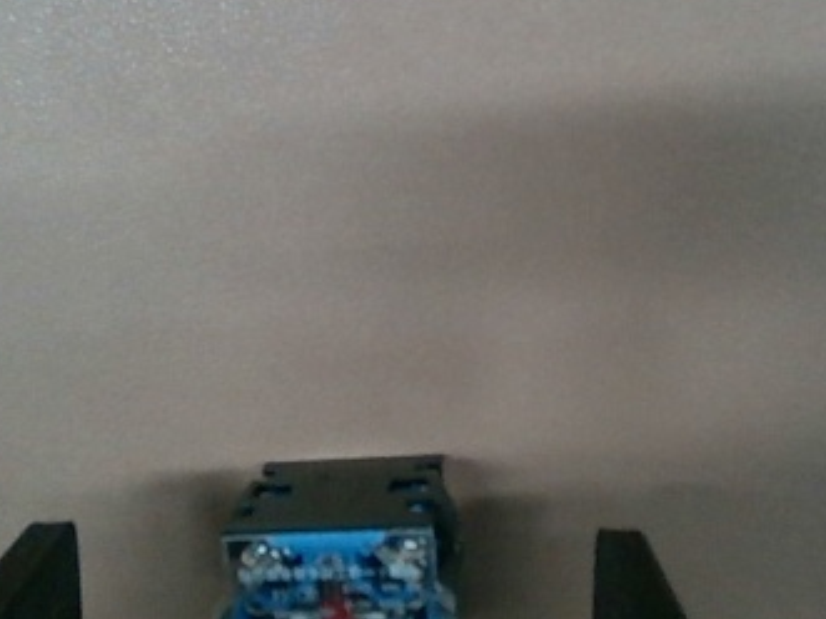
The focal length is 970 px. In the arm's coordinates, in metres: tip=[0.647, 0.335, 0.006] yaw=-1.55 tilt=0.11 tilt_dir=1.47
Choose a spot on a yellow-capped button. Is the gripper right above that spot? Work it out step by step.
Yellow-capped button: pixel (338, 617)
Where the gripper would land: (344, 557)
Offset right in the picture ≈ 0.002 m
Offset up in the picture ≈ 0.000 m
Picture right, in the arm's axes = (cos(yaw), sin(yaw)) = (cos(-1.55), sin(-1.55)) = (0.021, -1.000)
Picture up, in the arm's axes = (-sin(yaw), cos(yaw)) = (1.000, 0.021)
Move = offset right · picture right + offset up · picture up = 0.002 · (0.021, -1.000) + 0.000 · (1.000, 0.021) = (0.000, -0.002) m
Target = tip + move = (0.647, 0.335) + (0.000, -0.002) = (0.647, 0.333) m
Distance to move = √(0.000² + (-0.002)²) = 0.002 m
Lined up (within 0.02 m)? 0.002 < 0.02, so yes
